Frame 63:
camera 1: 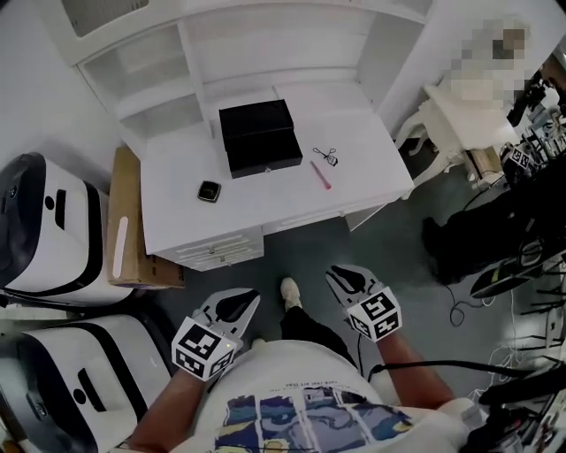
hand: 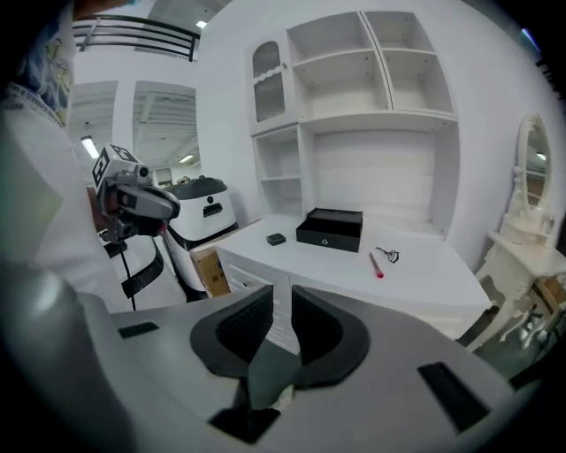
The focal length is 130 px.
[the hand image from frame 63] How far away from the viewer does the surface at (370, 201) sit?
69.4cm

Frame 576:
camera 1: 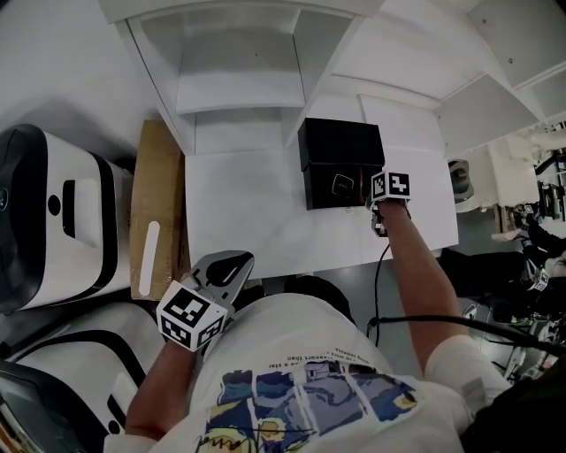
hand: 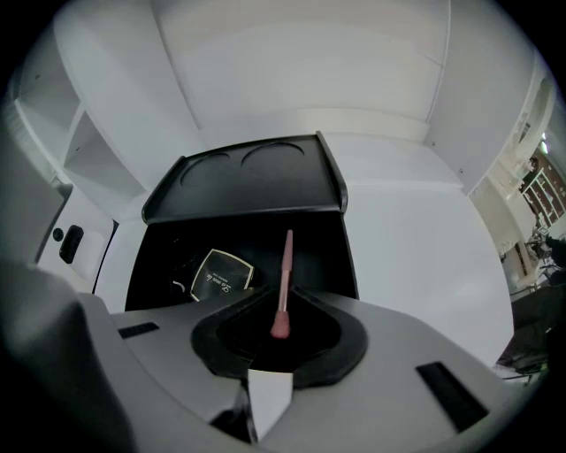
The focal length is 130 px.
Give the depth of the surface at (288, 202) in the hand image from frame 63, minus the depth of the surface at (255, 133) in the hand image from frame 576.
66.9cm

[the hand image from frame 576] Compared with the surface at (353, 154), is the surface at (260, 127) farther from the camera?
Yes

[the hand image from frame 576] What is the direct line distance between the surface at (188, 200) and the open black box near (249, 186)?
7.7cm

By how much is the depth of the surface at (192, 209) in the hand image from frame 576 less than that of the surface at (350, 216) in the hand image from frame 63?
43.7cm

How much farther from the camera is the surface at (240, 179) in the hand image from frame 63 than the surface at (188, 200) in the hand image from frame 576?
103.2cm

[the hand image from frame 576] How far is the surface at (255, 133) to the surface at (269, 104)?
8.1cm

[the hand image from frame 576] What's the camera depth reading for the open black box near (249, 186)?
13.6cm

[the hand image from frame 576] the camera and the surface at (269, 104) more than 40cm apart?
No

